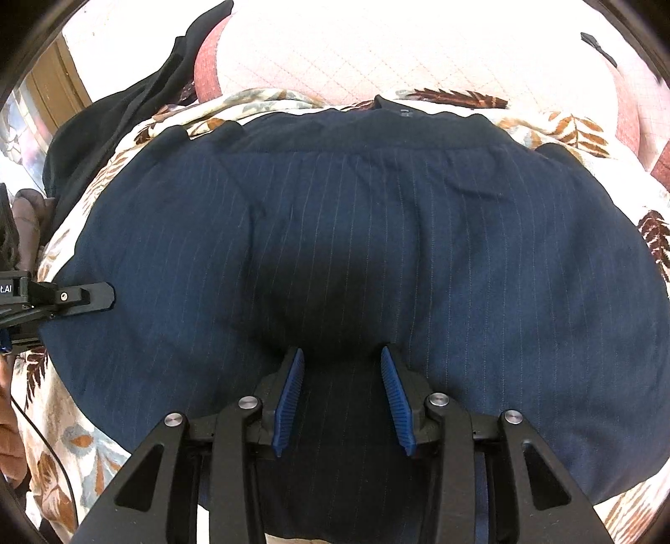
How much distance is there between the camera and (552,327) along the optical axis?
92mm

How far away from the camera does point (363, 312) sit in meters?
0.118

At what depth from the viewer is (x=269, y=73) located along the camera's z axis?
0.258 m

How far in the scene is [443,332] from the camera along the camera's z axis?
0.358 feet

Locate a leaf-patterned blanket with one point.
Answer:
(578,126)

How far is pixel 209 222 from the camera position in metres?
0.133

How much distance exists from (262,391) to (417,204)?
0.115 m

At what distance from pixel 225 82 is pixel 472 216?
0.399 m

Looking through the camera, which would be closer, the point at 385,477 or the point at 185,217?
the point at 385,477

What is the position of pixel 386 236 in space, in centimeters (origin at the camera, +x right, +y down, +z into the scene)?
(2.3, -2.4, 12.4)

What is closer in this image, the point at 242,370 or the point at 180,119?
the point at 242,370

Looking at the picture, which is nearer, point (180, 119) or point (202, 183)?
point (202, 183)

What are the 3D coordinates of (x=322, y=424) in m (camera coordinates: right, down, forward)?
(-0.008, 0.064, 0.106)

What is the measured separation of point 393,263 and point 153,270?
133 mm

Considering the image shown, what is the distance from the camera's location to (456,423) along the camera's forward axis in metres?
0.063

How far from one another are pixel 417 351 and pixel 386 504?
2.89 inches

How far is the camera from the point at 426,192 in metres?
0.129

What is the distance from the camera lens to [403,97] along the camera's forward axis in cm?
24.2
